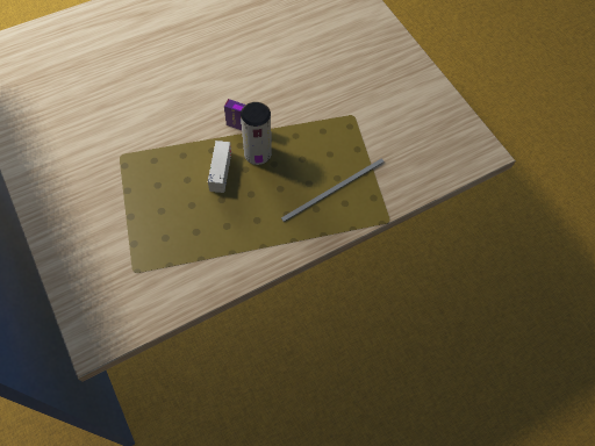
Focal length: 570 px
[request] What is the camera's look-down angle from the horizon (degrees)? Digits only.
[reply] 63
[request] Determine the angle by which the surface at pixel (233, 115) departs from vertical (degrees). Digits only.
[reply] 1
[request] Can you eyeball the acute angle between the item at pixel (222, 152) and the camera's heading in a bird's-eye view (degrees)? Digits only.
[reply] 2
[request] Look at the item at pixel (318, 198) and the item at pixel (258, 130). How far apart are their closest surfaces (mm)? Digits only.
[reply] 116
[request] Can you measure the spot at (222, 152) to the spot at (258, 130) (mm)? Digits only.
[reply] 106
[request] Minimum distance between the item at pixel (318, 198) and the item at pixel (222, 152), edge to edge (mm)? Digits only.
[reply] 120
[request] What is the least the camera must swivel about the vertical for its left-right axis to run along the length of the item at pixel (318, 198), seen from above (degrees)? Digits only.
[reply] 35
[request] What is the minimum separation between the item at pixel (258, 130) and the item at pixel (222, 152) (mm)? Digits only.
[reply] 25
